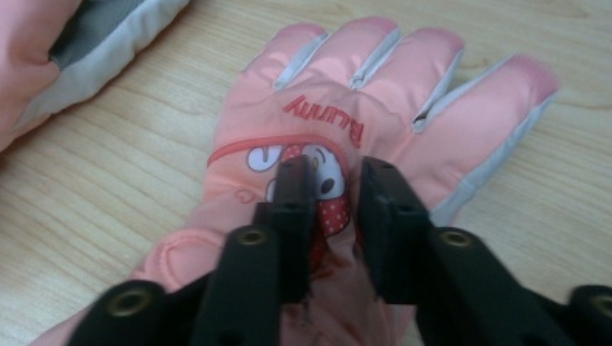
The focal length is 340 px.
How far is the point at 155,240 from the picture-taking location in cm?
13.2

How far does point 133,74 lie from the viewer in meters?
0.162

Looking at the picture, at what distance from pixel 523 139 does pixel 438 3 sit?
93mm

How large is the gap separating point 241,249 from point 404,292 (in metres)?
0.039

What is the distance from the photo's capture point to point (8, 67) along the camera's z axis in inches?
4.55

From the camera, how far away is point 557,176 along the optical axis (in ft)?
0.505

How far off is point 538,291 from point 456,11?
0.498ft

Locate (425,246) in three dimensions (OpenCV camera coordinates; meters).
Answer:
(0.025, 0.015, 0.071)

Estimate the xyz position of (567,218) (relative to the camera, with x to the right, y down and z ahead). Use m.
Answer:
(0.113, 0.020, 0.146)

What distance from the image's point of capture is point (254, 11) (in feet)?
0.603

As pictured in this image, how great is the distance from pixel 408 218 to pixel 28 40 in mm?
144

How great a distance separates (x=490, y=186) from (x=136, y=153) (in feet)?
0.516

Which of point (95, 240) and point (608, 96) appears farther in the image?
point (608, 96)

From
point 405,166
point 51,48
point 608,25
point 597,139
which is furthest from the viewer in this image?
point 608,25

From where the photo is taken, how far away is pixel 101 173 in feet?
0.464

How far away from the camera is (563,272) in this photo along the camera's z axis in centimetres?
13.7

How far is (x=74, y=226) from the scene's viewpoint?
0.132 meters

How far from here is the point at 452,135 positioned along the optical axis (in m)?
0.112

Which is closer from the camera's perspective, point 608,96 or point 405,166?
point 405,166

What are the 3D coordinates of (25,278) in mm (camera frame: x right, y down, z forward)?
(-105, 40, 123)

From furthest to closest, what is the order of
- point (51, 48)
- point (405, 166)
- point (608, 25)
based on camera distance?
point (608, 25)
point (51, 48)
point (405, 166)

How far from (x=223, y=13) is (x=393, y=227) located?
161mm

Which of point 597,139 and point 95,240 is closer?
point 95,240
